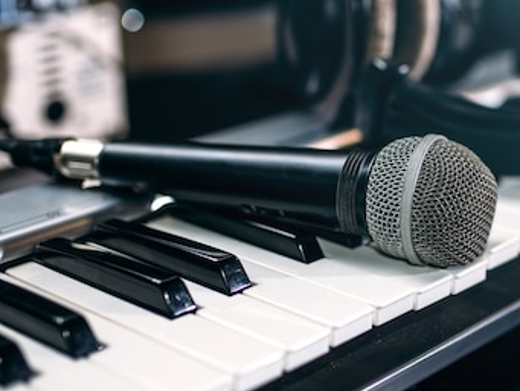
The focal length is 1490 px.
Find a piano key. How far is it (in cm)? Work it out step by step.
Position in the image: (348, 274)
Edge pixels: (150, 222), (446, 295)
Size in the image = √((446 - 150)² + (295 - 222)²) = 305 px
True size ≈ 12.3 cm
Depth = focal length · true size / size in the image = 1490 · 12.3 / 305 = 60.1 cm
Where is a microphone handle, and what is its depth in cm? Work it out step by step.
Position in the image: (247, 177)
Edge pixels: (61, 156), (363, 190)
Size in the image = √((363 - 61)² + (190 - 156)²) = 304 px
True size ≈ 12.9 cm
Depth = focal length · true size / size in the image = 1490 · 12.9 / 304 = 63.2 cm
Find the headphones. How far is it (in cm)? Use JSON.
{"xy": [426, 45], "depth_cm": 75.3}
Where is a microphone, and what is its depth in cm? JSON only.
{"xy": [307, 180], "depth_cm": 61.7}
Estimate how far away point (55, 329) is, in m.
0.54
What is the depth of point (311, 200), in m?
0.62
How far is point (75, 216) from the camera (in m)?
0.64
